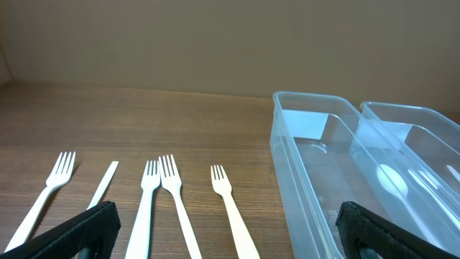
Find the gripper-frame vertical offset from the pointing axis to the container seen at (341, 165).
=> 16 cm down
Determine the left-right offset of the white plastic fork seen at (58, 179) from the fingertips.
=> 24 cm to the left
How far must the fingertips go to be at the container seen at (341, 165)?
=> 37 cm
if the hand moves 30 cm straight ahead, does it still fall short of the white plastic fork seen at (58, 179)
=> no
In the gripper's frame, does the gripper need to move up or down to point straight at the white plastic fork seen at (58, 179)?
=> down
